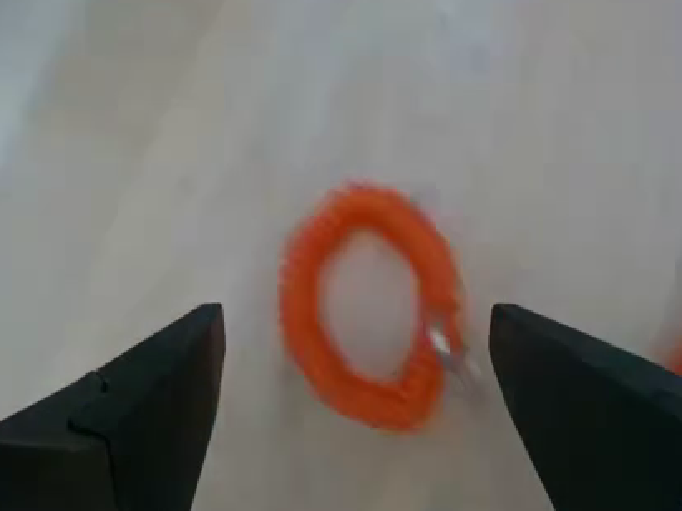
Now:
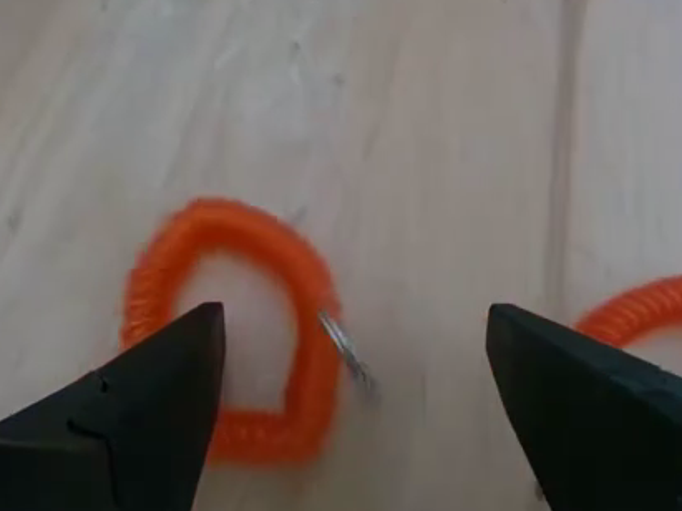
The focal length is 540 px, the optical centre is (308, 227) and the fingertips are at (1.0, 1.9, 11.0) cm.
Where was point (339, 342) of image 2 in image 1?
[436, 344]
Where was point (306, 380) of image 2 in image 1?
[418, 364]
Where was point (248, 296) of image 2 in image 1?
[384, 275]
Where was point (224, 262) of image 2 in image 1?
[367, 241]
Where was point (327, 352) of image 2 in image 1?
[430, 347]
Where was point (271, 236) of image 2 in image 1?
[405, 227]
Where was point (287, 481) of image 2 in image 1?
[403, 445]
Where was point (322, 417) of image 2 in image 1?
[425, 403]
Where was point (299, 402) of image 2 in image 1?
[411, 383]
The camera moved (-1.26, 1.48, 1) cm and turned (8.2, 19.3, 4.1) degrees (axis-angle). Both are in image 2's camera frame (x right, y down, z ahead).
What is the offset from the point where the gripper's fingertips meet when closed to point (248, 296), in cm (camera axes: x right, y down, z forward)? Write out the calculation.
In image 1: (384, 275)
Lens distortion: small
Corrected for the turn = (384, 275) rotated by (-8.2, -19.3, -4.1) degrees = (206, 357)
Parallax in y = 357 - 296 = 61 px
Pixels from centre = 357 - 227 = 130 px
Depth = (focal length · move down - pixels from centre · move ahead) / parallax = (540 · 1.48 - 130 · 1) / 61 = (799.2 - 130) / 61 = 669.2 / 61 = 11.0 cm
Right of the camera = (x - centre x) · depth / focal length = (248 - 308) · 11.0 / 540 = -1.2 cm
Down from the camera = (y - centre y) · depth / focal length = (296 - 227) · 11.0 / 540 = 1.4 cm
Offset = (right, down, depth) - fingertips = (-1.2, 1.4, 11.0) - (1.0, 1.9, 11.0) = (-2.2, -0.5, 0.0) cm
Is that point where the fingertips would close? maybe
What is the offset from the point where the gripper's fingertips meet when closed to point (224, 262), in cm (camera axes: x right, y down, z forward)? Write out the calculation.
In image 1: (367, 241)
Lens distortion: small
Corrected for the turn = (367, 241) rotated by (-8.2, -19.3, -4.1) degrees = (186, 323)
Parallax in y = 323 - 262 = 61 px
Pixels from centre = 323 - 227 = 96 px
Depth = (focal length · move down - pixels from centre · move ahead) / parallax = (540 · 1.48 - 96 · 1) / 61 = (799.2 - 96) / 61 = 703.2 / 61 = 11.5 cm
Right of the camera = (x - centre x) · depth / focal length = (224 - 308) · 11.5 / 540 = -1.8 cm
Down from the camera = (y - centre y) · depth / focal length = (262 - 227) · 11.5 / 540 = 0.7 cm
Offset = (right, down, depth) - fingertips = (-1.8, 0.7, 11.5) - (1.0, 1.9, 11.0) = (-2.8, -1.2, 0.5) cm
Is that point where the fingertips would close? maybe
